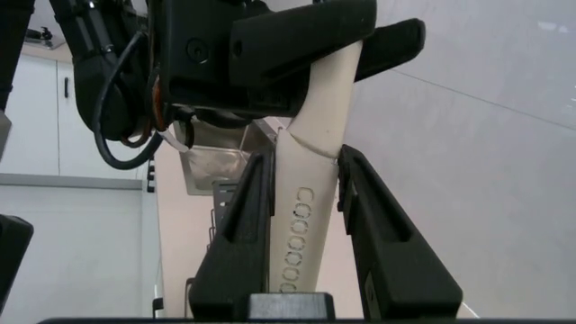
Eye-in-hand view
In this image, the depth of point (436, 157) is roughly 78 cm.
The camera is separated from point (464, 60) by 72 cm.
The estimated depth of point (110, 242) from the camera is 143 cm.
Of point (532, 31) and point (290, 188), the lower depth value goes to point (290, 188).
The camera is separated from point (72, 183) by 160 cm.
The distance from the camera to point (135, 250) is 141 cm.
